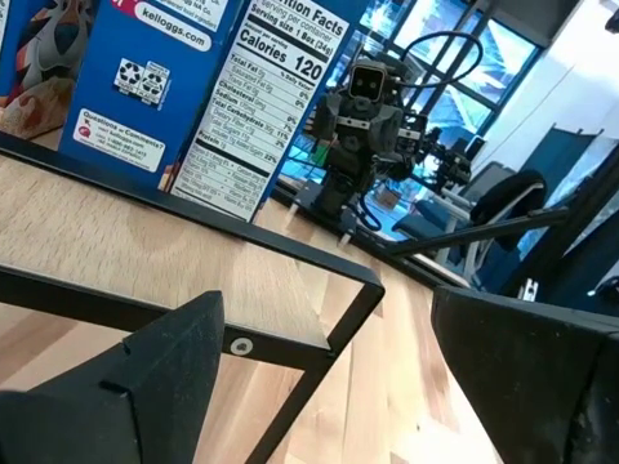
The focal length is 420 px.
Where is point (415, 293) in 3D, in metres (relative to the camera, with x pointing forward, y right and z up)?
(0.854, 0.213, -0.124)

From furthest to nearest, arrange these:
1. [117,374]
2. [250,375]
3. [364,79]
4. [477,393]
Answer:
[364,79], [250,375], [477,393], [117,374]

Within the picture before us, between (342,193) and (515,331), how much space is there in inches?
27.35

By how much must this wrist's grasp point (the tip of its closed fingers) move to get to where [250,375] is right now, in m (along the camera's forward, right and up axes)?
(0.286, -0.061, -0.118)

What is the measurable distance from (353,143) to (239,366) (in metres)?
0.398

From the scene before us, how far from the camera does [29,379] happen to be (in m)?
0.271

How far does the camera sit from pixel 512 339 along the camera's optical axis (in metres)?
0.074

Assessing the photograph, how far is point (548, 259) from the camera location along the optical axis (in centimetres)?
78.4

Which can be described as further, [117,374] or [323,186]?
[323,186]

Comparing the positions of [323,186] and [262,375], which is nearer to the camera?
[262,375]

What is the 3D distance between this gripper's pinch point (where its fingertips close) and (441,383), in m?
0.552

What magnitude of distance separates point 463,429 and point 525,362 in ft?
1.723

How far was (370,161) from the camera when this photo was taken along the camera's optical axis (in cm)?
69.7

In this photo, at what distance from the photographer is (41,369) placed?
28.2cm

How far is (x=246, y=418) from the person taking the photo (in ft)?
1.151

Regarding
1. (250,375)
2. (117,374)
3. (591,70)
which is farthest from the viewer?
(591,70)

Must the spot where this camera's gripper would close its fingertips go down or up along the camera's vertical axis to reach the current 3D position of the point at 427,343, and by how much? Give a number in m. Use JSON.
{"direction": "down", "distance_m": 0.160}

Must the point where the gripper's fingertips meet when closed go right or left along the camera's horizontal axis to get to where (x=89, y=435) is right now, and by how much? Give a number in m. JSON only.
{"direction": "left", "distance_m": 0.032}

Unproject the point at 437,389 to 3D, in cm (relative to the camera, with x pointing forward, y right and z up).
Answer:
(57.2, 17.3, -21.4)

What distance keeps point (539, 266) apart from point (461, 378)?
80.0 cm

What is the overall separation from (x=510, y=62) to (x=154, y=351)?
13.101 ft

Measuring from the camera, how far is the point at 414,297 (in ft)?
2.717

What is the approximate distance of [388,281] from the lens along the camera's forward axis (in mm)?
820

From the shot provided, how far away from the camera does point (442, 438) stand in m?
0.480

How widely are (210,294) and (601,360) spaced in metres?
0.077

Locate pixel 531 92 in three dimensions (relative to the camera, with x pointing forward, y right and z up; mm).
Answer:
(3432, 1782, 1124)

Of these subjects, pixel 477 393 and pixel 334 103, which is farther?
pixel 334 103
